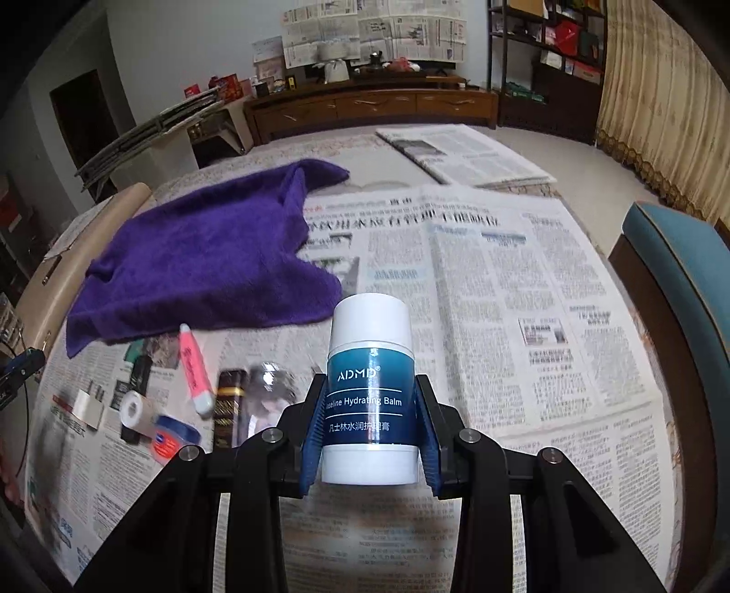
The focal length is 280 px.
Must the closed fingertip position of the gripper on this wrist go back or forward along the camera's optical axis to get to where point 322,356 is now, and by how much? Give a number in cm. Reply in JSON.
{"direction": "forward", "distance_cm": 5.9}

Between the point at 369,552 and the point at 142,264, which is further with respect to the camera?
the point at 142,264

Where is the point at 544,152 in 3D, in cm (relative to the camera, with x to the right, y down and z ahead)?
(116.0, -106.6, 139.1)

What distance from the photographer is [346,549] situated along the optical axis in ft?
0.368

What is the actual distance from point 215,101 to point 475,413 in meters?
2.032

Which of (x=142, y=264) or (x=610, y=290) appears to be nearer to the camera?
(x=610, y=290)

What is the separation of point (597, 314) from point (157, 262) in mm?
479

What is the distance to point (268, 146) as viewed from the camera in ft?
5.591

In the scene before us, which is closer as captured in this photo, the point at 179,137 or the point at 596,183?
the point at 179,137

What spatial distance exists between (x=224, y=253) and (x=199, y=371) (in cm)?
14.0

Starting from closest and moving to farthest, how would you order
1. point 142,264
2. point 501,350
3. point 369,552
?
point 369,552
point 501,350
point 142,264

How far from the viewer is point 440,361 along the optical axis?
0.177 m

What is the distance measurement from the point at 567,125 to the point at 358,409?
2.712m

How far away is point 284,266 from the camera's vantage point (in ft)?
0.638

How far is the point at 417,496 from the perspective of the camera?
12.9cm

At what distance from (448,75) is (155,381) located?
2.250 m

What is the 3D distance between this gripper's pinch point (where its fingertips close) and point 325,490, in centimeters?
7.1

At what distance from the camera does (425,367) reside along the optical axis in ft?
0.578

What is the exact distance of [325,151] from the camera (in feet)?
1.370

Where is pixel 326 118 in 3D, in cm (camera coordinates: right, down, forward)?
(-31.3, -137.3, 164.0)

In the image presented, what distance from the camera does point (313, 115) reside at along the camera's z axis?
1614 millimetres

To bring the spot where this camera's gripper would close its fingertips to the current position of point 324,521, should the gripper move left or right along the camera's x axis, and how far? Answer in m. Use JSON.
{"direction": "left", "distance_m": 0.027}

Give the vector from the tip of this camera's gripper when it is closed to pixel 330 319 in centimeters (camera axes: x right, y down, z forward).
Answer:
(-3.0, -3.0, 7.6)

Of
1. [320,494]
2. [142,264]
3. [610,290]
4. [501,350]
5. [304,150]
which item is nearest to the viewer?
[320,494]

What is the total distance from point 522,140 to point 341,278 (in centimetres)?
203.4

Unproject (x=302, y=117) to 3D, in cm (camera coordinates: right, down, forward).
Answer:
(-48.7, -138.9, 161.4)

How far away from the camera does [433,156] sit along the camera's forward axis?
0.358m
